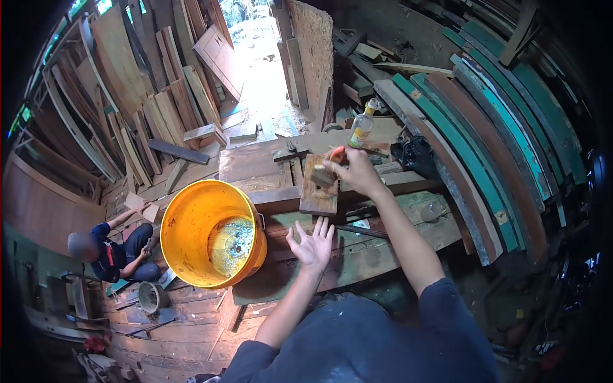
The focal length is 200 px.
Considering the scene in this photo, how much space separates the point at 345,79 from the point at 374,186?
119.7 centimetres

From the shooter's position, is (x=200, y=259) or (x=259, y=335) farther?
(x=200, y=259)

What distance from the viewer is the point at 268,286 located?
0.575 m

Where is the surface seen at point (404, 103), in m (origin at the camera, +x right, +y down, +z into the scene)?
(0.468, -0.427, 0.752)

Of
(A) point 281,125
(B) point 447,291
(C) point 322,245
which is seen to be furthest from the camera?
(A) point 281,125

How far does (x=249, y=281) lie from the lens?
0.590 m

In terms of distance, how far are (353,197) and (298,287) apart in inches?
15.42

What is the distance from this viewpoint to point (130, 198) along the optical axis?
4.103ft

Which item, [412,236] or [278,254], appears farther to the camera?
[278,254]

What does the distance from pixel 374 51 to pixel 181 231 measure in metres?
1.804

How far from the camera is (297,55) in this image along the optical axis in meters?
1.296

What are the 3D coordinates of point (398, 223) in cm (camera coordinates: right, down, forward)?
(17.9, 5.3, 34.0)

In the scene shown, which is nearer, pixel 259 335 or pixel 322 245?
pixel 259 335

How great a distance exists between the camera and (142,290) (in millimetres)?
1234

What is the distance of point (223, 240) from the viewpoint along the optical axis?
640 millimetres

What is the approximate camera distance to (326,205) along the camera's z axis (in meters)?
0.553

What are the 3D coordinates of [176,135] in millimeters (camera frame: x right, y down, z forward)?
(-1243, -586, 1557)

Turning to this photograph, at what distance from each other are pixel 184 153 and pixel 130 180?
81.9 centimetres

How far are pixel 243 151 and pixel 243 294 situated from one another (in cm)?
55.5

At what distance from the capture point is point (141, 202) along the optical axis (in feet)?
3.922

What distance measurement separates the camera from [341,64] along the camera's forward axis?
4.225 feet

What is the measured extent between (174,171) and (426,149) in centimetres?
203.7

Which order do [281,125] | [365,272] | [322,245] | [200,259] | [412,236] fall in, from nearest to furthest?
[412,236] < [322,245] < [200,259] < [365,272] < [281,125]
